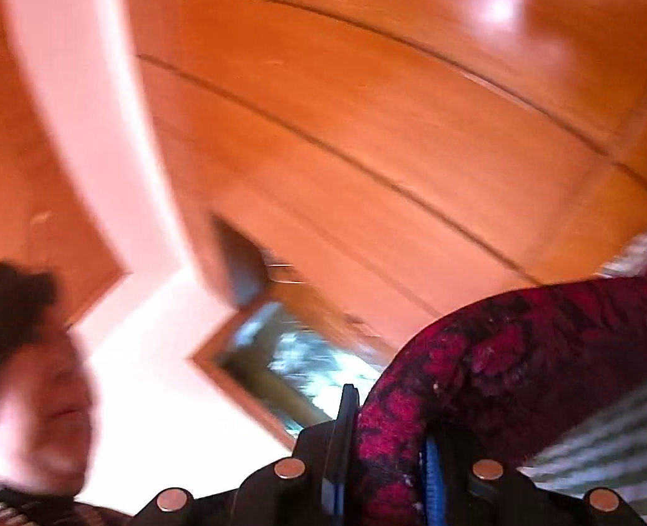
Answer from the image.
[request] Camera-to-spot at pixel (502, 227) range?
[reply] 0.79 m
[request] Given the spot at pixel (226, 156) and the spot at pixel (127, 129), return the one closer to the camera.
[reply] the spot at pixel (226, 156)
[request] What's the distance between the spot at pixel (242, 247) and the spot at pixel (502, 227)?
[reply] 1.84 m
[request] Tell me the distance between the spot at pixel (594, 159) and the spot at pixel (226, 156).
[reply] 1.24 m
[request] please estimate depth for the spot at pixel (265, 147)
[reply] 1.21 m
